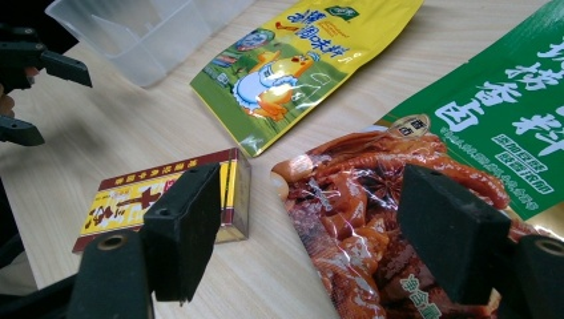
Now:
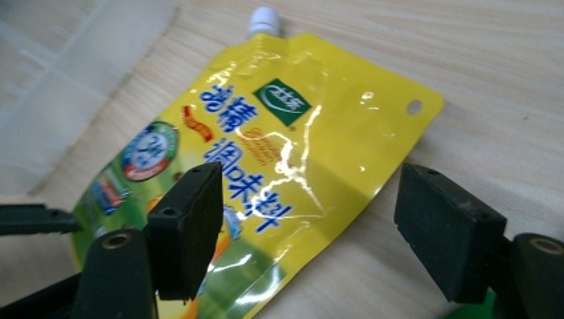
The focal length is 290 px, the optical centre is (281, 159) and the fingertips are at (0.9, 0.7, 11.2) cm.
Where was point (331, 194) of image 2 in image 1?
[373, 41]
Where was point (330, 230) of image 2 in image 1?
[373, 53]
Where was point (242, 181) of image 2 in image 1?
[319, 42]
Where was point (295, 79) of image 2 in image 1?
[349, 4]
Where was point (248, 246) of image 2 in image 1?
[325, 64]
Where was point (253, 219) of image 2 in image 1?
[327, 54]
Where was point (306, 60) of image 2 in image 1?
out of view
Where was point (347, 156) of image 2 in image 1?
[381, 26]
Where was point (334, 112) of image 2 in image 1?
[373, 13]
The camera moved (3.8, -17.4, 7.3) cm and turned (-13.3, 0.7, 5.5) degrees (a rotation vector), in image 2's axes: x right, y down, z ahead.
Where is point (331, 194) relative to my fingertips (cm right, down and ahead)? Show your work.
In image 1: (373, 41)
Lens distortion: small
Corrected for the turn = (373, 41) rotated by (13.3, -0.7, -5.5) degrees = (365, -57)
Disparity in y = -57 - 194 = -251 px
Pixels from centre = -57 - 159 = -216 px
Depth = (focal length · move down - pixels from centre · move ahead) / disparity = (290 · (-17.4) - (-216) · 7.3) / (-251) = (-5046 - (-1576.8)) / (-251) = -3469.2 / (-251) = 13.8 cm
Right of the camera = (x - centre x) · depth / focal length = (331 - 281) · 13.8 / 290 = 2.4 cm
Down from the camera = (y - centre y) · depth / focal length = (194 - 159) · 13.8 / 290 = 1.7 cm
Offset = (right, down, depth) - fingertips = (2.4, 1.7, 13.8) - (0.9, 0.7, 11.2) = (1.5, 1.0, 2.6) cm
Between the fingers? no
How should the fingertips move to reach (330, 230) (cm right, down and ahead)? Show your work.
In image 1: (373, 53)
Lens distortion: small
Corrected for the turn = (373, 53) rotated by (13.3, -0.7, -5.5) degrees = (365, -41)
Disparity in y = -41 - 230 = -271 px
Pixels from centre = -41 - 159 = -200 px
Depth = (focal length · move down - pixels from centre · move ahead) / disparity = (290 · (-17.4) - (-200) · 7.3) / (-271) = (-5046 - (-1460)) / (-271) = -3586 / (-271) = 13.2 cm
Right of the camera = (x - centre x) · depth / focal length = (330 - 281) · 13.2 / 290 = 2.2 cm
Down from the camera = (y - centre y) · depth / focal length = (230 - 159) · 13.2 / 290 = 3.2 cm
Offset = (right, down, depth) - fingertips = (2.2, 3.2, 13.2) - (0.9, 0.7, 11.2) = (1.3, 2.5, 2.0) cm
Between the fingers? no
